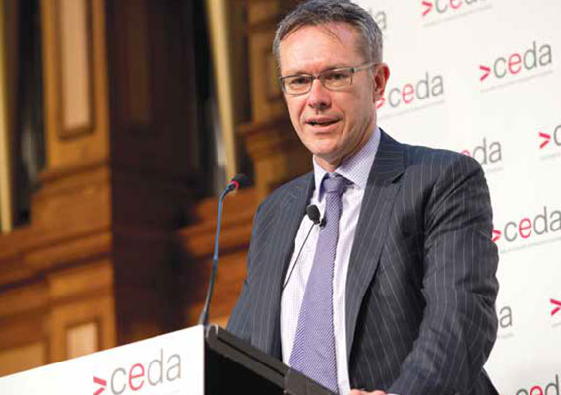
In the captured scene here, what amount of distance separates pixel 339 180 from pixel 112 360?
62.0 inches

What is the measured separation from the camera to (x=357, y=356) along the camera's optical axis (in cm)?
509

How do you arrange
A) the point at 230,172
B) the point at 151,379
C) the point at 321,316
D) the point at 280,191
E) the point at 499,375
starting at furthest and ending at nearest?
the point at 230,172 > the point at 499,375 > the point at 280,191 > the point at 321,316 > the point at 151,379

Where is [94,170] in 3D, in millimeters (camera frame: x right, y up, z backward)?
(-959, 137, -12758)

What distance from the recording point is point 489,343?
4972 mm

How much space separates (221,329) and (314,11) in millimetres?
1661

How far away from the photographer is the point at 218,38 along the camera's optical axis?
13.4m

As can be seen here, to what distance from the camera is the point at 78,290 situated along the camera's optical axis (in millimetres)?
12661

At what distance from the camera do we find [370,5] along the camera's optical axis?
8949mm

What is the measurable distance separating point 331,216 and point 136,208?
7.30 meters

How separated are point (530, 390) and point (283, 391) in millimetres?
3312

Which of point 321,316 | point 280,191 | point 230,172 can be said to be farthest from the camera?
point 230,172

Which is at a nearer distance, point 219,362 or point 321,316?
point 219,362

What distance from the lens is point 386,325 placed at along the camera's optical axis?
16.8 feet

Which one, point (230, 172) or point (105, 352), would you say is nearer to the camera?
point (105, 352)

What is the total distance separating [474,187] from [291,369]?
1167 mm

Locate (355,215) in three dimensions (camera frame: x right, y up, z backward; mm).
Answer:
(170, -40, -5574)

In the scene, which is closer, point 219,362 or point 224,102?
point 219,362

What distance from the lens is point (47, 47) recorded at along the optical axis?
43.5 feet

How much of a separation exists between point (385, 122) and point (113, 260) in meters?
4.10

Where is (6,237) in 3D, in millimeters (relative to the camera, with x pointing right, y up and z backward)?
(-1537, -226, -13826)

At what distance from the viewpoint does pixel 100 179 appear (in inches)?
500

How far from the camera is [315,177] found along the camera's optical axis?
19.5ft
